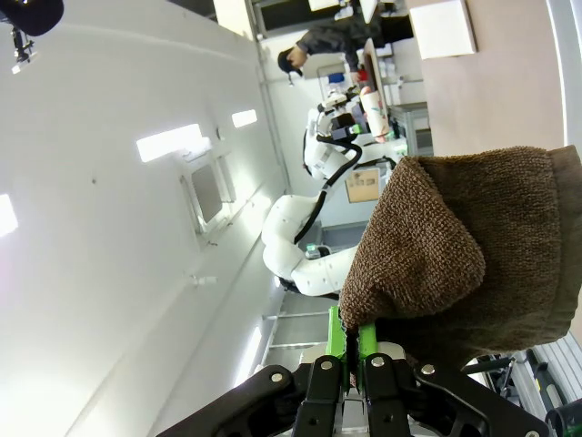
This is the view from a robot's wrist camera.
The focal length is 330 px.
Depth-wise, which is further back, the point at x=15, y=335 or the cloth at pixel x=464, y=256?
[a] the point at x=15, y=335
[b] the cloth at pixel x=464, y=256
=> [a] the point at x=15, y=335
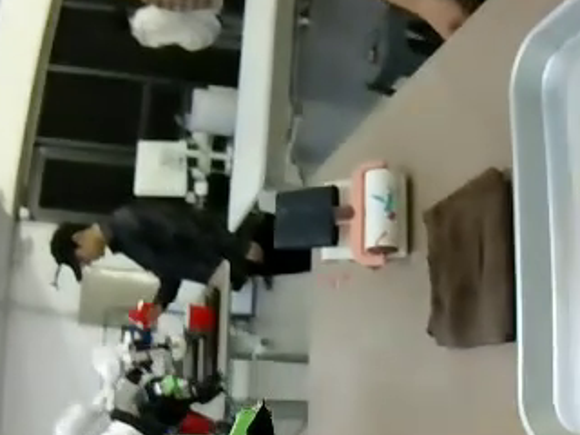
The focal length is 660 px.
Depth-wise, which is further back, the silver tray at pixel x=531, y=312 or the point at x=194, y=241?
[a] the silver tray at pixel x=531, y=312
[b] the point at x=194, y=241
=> [b] the point at x=194, y=241
